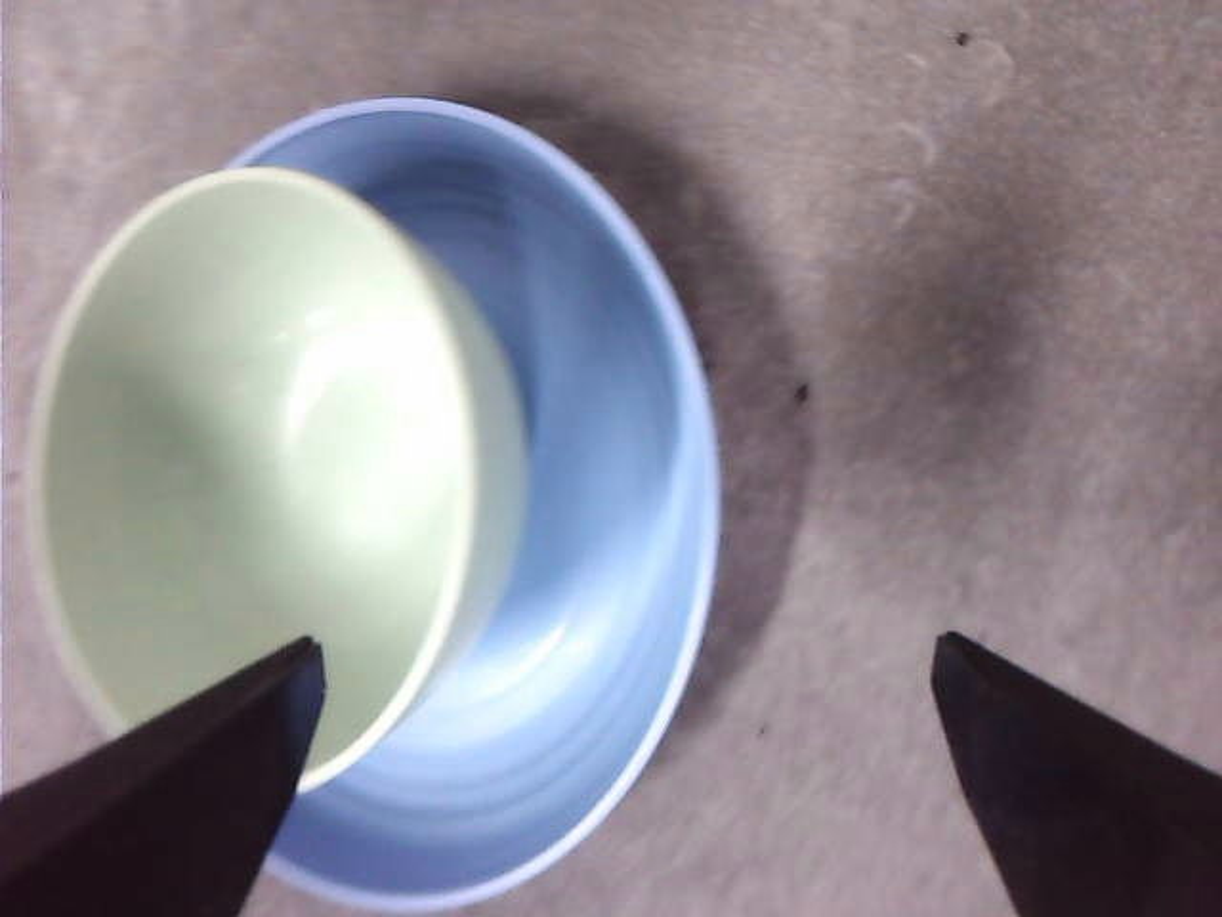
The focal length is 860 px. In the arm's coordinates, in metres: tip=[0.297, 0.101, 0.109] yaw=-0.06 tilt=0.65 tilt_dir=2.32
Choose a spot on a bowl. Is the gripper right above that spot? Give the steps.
Bowl: at (251, 440)
Where the gripper would land: (806, 607)
Gap right in the image ≈ -0.161 m
Gap up in the image ≈ 0.040 m
Image right, in the arm's axes = (cos(yaw), sin(yaw)) = (cos(-0.06), sin(-0.06)) = (0.998, -0.060)
Image up, in the arm's axes = (-sin(yaw), cos(yaw)) = (0.060, 0.998)
Move = gap right × image right + gap up × image up = -0.161 × (0.998, -0.060) + 0.040 × (0.060, 0.998) = (-0.158, 0.050) m
Target = tip + move = (0.297, 0.101) + (-0.158, 0.050) = (0.139, 0.151) m
Length of the move = √((-0.158)² + 0.050²) = 0.166 m
Lined up (within 0.02 m)? 0.166 ≥ 0.02, so no
